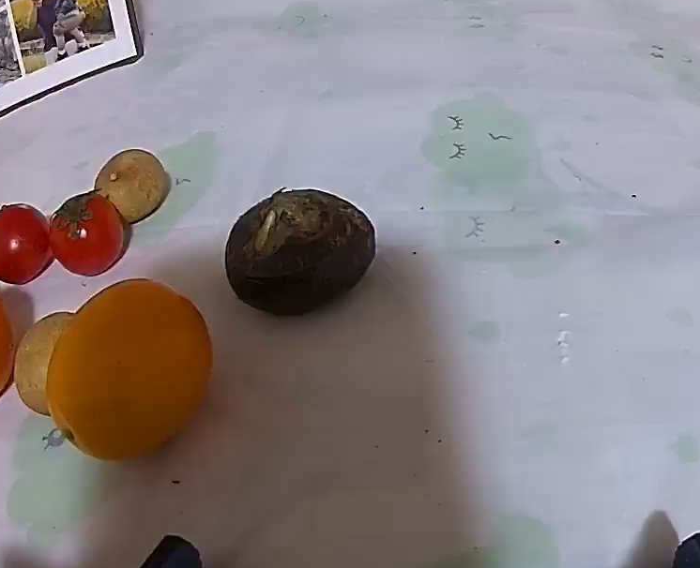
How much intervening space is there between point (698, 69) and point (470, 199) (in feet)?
0.632

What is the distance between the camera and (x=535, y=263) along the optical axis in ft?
0.534

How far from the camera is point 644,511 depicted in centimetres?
10.4

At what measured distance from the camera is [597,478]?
11.2cm

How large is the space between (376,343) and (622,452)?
6.7 cm

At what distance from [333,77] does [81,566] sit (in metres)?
0.234

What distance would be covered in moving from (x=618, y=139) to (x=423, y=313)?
0.408 feet

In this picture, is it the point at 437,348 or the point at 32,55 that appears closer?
the point at 437,348

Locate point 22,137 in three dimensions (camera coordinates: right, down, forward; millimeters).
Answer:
(-195, -93, 296)

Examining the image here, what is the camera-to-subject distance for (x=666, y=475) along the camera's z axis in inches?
4.31

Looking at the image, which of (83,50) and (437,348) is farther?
(83,50)

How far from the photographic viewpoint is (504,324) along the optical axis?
0.147 m

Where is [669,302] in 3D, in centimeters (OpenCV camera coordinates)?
(9.0, 0.3, 14.6)

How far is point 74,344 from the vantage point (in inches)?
4.69

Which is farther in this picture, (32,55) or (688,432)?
(32,55)

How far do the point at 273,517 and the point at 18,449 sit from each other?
0.081 meters

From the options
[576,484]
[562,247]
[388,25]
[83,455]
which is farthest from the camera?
[388,25]

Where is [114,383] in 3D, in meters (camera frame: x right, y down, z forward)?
(-0.051, 0.020, 0.116)

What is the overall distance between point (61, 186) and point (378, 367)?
0.596 feet

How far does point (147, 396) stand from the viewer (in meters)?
0.119

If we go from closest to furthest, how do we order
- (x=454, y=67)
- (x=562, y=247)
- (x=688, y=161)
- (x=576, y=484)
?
(x=576, y=484) < (x=562, y=247) < (x=688, y=161) < (x=454, y=67)

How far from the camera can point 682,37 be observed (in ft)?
0.988

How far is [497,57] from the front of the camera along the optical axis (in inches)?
10.78
